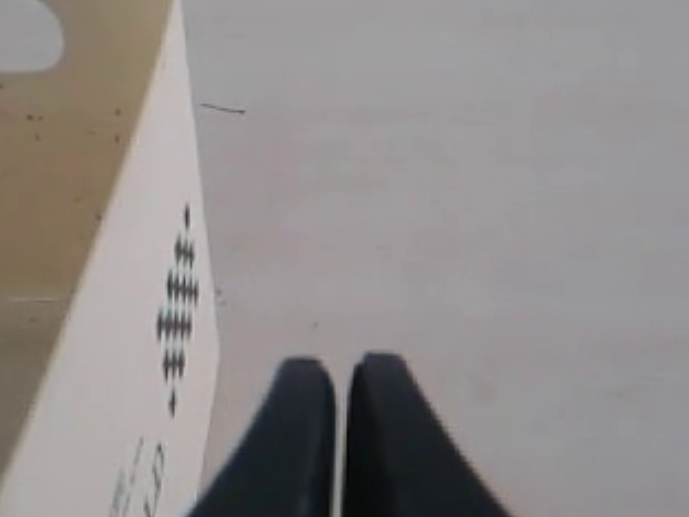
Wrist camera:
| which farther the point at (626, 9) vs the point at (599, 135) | point at (626, 9) |
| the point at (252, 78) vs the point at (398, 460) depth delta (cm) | 40 |
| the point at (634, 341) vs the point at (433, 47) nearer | point at (634, 341) |
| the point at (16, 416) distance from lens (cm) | 35 |
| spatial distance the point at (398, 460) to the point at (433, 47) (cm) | 43 |
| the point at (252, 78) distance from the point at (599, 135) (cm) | 16 |
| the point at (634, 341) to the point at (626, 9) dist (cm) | 22 |
